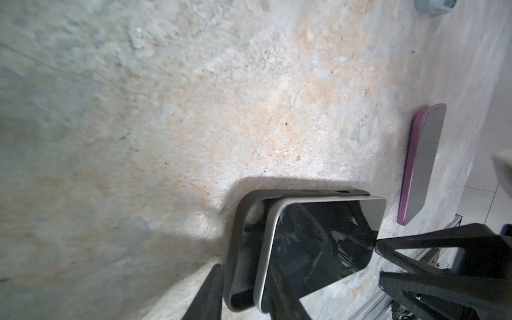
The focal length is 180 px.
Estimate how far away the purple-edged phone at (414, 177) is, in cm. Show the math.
True span ≈ 14.8 cm
Edges: (404, 225), (431, 106)
Span in pixels = sqrt((431 - 404)^2 + (225 - 106)^2) = 122 px
Depth = focal length * true span / span in pixels = 180 * 14.8 / 122 = 21.8 cm
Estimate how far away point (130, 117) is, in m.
0.071
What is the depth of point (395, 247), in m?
0.172
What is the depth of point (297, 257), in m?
0.115
